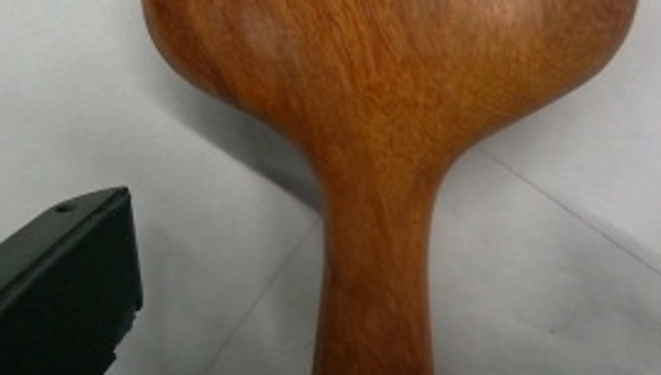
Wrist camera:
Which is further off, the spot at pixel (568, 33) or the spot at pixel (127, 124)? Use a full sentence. Of the spot at pixel (568, 33) and the spot at pixel (127, 124), the more remote from the camera is the spot at pixel (127, 124).
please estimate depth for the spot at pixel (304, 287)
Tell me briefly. The spot at pixel (304, 287) sits 4.5 in from the camera.
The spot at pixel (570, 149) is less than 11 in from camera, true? Yes.
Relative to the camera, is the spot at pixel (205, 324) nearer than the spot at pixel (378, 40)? No.
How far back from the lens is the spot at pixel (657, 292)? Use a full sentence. The spot at pixel (657, 292) has a depth from the camera of 4.3 in.
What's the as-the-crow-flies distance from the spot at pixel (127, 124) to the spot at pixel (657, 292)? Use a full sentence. The spot at pixel (657, 292) lies at a distance from the spot at pixel (127, 124) of about 4.7 in.
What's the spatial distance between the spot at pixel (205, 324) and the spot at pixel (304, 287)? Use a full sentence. The distance from the spot at pixel (205, 324) to the spot at pixel (304, 287) is 0.9 in.
